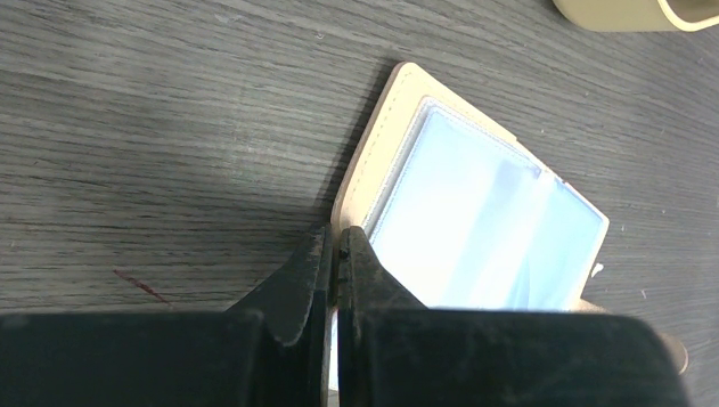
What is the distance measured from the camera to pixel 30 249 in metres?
0.106

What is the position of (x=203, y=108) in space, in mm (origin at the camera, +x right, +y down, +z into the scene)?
(-39, -24, 120)

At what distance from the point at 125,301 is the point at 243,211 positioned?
1.46 inches

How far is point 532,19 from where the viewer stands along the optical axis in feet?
0.598

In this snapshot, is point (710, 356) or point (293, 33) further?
point (710, 356)

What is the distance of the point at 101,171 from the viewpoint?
4.34 inches

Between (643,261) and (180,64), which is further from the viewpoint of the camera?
(643,261)

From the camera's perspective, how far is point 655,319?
12.66 inches

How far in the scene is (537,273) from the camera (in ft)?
0.701

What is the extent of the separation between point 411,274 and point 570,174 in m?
0.100

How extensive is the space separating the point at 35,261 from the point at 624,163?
25.2 centimetres

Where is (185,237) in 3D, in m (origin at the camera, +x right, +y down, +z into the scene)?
(-0.045, 0.009, 0.126)

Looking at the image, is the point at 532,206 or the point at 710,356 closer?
the point at 532,206

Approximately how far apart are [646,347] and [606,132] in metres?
0.224

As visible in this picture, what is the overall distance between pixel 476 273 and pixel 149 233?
12.0 centimetres

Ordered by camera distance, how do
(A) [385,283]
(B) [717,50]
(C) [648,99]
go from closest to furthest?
(A) [385,283], (C) [648,99], (B) [717,50]

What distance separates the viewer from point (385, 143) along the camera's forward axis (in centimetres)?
15.1

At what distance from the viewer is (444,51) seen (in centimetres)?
16.1

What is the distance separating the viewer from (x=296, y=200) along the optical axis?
0.469 feet

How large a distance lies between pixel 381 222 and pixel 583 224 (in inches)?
4.72

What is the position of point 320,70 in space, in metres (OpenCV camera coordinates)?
(-0.011, -0.037, 0.136)

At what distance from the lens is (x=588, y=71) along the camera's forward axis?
21.1cm

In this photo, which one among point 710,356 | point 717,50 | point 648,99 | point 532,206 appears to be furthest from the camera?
point 710,356
